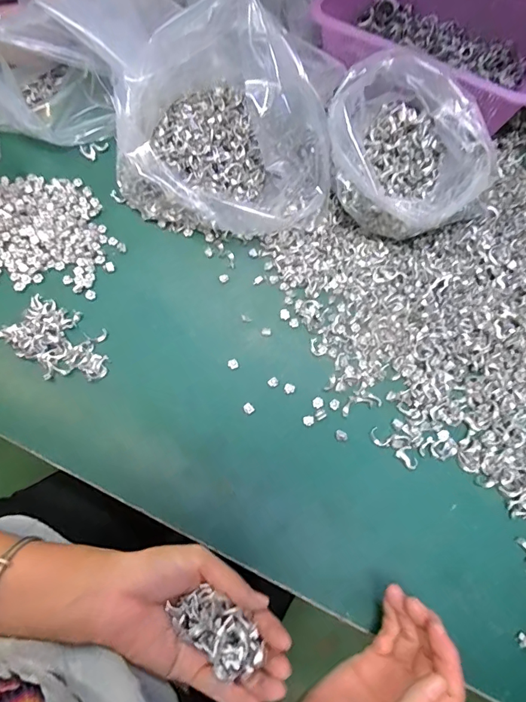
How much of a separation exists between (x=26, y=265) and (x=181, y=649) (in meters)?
0.373

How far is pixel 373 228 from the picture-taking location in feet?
1.488

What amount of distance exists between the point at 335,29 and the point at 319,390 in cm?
46.7

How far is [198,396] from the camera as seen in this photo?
40.4 centimetres

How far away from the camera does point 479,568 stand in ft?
1.140

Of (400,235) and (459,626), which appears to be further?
(400,235)

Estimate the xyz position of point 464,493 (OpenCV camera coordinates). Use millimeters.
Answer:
(171, 121, 371)

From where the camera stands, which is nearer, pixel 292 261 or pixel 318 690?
pixel 318 690

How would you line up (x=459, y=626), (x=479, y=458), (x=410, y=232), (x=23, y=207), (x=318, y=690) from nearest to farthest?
(x=318, y=690)
(x=459, y=626)
(x=479, y=458)
(x=410, y=232)
(x=23, y=207)

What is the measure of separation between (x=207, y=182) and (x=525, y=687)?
0.507 metres

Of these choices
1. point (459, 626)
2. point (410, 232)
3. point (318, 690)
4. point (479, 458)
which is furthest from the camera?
point (410, 232)

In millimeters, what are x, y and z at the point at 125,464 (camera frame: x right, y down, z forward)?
(-117, 96, 373)

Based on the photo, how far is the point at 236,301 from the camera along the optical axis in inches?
17.50

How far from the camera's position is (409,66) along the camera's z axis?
39.2 centimetres

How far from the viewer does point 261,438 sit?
386 mm

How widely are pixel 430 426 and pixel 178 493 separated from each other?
0.227 metres

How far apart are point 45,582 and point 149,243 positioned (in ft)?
1.071

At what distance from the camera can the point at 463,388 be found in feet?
1.349

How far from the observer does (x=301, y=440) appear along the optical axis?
385 mm

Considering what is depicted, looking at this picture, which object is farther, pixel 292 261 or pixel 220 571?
pixel 292 261

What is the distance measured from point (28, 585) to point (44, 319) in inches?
9.22

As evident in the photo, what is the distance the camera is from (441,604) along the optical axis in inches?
13.30

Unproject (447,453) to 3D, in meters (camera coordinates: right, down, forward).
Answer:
(0.162, 0.090, 0.384)
